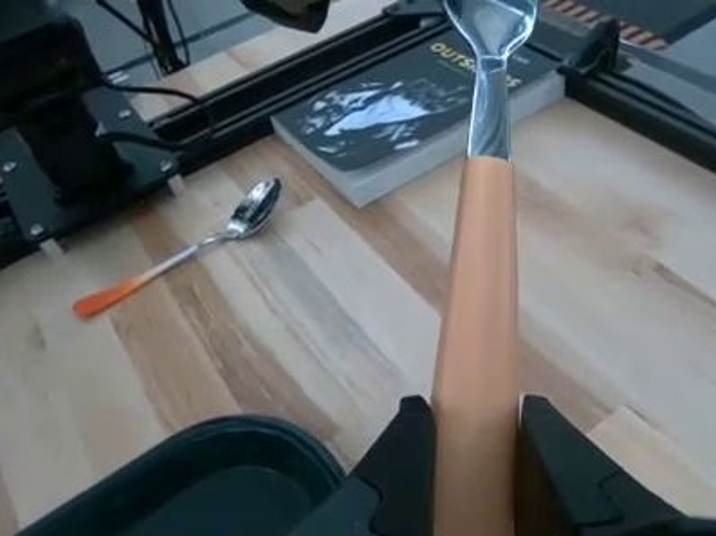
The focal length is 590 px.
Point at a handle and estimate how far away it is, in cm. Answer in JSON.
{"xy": [475, 372], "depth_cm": 10.5}
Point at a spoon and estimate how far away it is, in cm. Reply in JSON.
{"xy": [255, 208], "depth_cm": 44.7}
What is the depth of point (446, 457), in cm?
10.1
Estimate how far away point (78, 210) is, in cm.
45.8
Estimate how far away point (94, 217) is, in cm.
46.6
